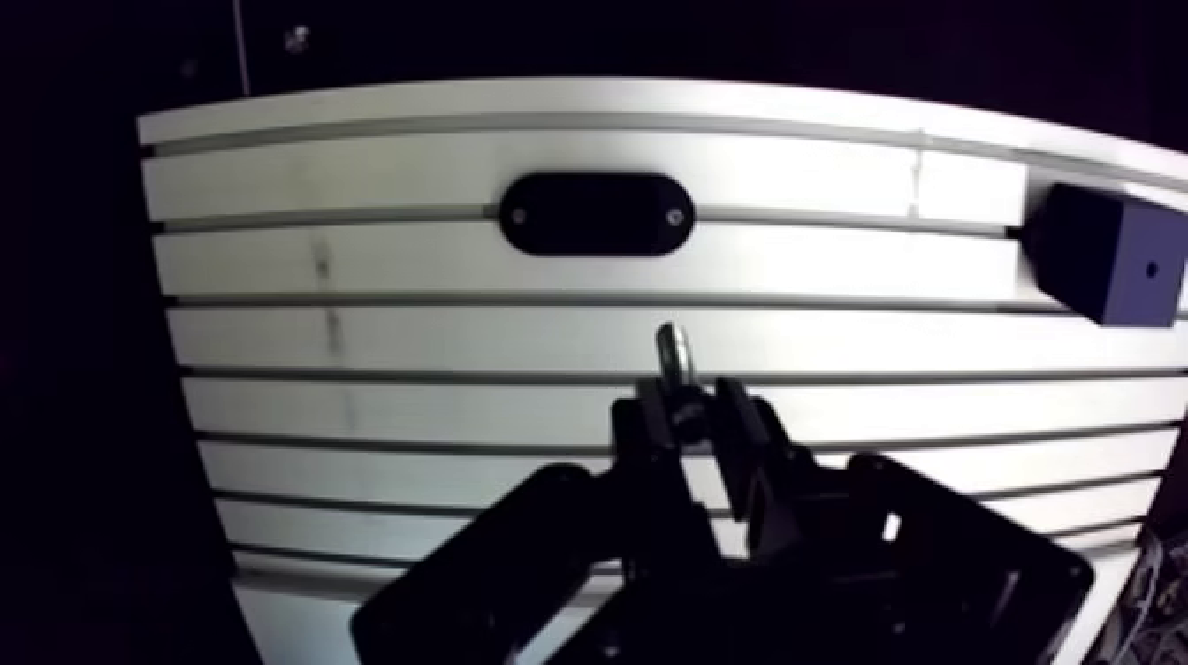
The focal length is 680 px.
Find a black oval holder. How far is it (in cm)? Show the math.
Location: (596, 213)
Edges: (497, 214), (695, 214)
Size in the image = 695 - 497 = 198 px
Real size ≈ 10.5 cm
Distance = focal length · real size / size in the image = 680 · 10.5 / 198 = 36.1 cm
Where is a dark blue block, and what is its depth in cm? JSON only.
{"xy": [1109, 253], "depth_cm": 29.4}
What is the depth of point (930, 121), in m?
0.336
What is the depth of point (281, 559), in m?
0.463
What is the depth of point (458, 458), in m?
0.424
